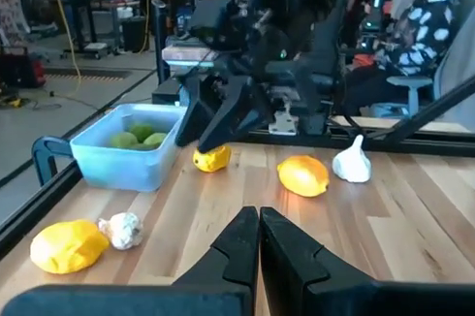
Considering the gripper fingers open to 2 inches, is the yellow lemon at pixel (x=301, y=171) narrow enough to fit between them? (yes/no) No.
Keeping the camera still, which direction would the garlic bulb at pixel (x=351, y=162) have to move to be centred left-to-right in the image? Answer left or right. left
